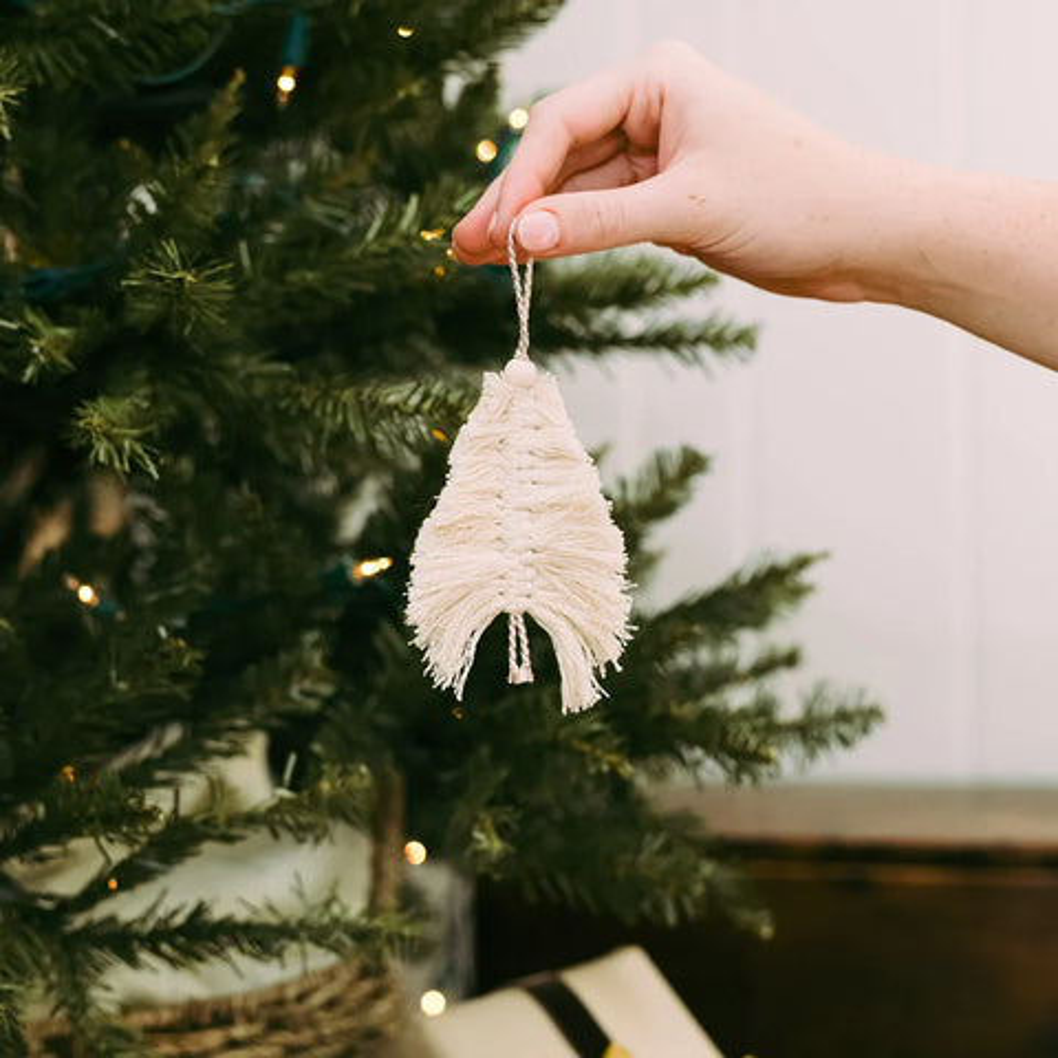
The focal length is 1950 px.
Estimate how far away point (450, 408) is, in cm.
63.1
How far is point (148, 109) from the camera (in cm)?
69.9
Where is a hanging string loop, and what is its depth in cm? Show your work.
Position in the image: (521, 292)
Edges: (514, 221), (525, 358)
Size in pixels = √((525 − 514)² + (358 − 221)²) = 137 px
Physical size ≈ 5.0 cm
Distance = focal length × physical size / size in pixels = 1950 × 5.0 / 137 = 71.2 cm
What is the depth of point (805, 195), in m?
0.615
